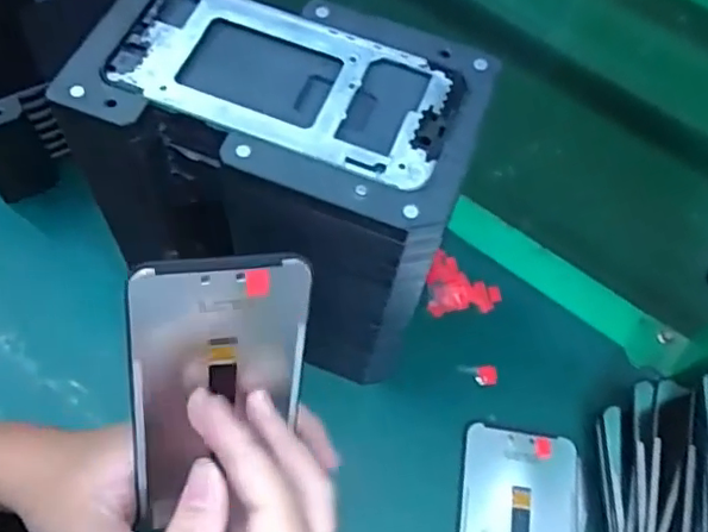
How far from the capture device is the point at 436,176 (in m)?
0.304

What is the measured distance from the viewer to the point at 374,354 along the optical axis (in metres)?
0.421

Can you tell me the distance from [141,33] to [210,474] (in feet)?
0.684

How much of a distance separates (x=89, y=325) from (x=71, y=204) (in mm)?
103

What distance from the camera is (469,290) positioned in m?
0.516

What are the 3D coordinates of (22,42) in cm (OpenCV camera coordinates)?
(-26.3, -17.7, 53.9)

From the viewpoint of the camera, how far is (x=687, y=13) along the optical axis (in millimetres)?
716

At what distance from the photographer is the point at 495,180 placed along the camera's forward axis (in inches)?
22.64

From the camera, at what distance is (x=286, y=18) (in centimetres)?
33.8

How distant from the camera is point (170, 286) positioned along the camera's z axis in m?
0.268

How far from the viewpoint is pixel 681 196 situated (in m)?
0.579

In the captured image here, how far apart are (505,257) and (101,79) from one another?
1.057ft

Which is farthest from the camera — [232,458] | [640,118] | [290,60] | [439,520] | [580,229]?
[640,118]

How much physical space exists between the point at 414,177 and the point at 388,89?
5.4 centimetres

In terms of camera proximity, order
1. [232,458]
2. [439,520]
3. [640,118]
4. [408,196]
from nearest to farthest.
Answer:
1. [232,458]
2. [408,196]
3. [439,520]
4. [640,118]

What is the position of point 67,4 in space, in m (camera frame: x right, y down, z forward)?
(-0.221, -0.202, 0.525)

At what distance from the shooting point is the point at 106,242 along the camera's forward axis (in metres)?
0.538

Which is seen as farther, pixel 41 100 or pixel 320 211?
pixel 41 100

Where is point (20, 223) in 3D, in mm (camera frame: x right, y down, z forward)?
(-260, -34, 533)

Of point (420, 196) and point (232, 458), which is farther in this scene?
point (420, 196)

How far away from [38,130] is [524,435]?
41.2cm

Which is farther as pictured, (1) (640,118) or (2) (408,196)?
(1) (640,118)

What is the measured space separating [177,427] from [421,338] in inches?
7.49
